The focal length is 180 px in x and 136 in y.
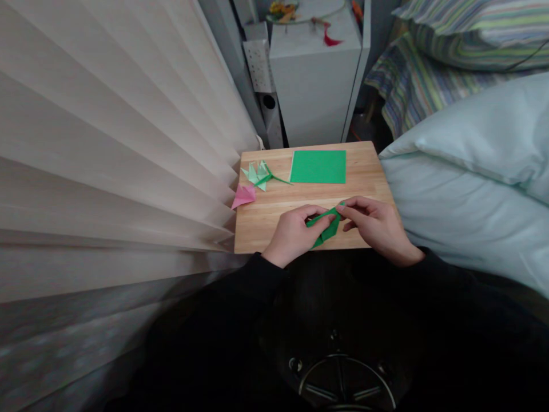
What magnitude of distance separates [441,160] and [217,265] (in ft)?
2.045

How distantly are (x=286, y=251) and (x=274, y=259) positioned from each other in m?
0.020

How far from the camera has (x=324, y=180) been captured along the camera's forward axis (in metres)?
0.481

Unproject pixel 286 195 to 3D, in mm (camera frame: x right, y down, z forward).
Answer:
(33, -38, 487)

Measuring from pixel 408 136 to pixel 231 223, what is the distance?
531 mm

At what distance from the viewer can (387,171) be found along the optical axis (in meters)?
0.475

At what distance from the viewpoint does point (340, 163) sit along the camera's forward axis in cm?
49.7

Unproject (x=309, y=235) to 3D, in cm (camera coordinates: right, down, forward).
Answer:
(5.1, 5.6, 25.5)

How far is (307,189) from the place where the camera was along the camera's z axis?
18.90 inches

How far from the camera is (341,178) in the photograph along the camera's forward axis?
1.551ft

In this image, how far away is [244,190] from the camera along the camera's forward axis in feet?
1.580

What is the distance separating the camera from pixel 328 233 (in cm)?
29.1

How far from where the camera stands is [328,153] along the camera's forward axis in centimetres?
52.0

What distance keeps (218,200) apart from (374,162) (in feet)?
1.422

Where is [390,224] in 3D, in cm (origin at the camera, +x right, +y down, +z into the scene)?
(15.3, 3.3, 22.2)

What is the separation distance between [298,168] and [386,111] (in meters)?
0.585

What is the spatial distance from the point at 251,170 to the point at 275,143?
1.653 feet

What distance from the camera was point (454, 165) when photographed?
0.336 m
